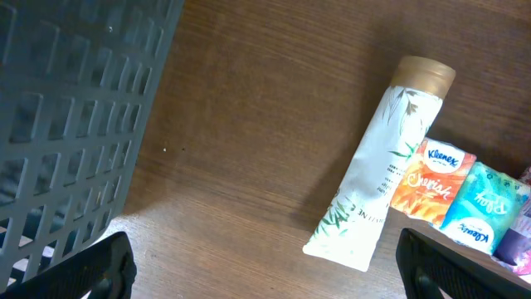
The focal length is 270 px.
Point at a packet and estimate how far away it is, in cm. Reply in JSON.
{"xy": [441, 165], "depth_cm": 25.3}
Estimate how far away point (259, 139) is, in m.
0.296
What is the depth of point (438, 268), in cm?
7.4
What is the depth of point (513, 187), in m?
0.242
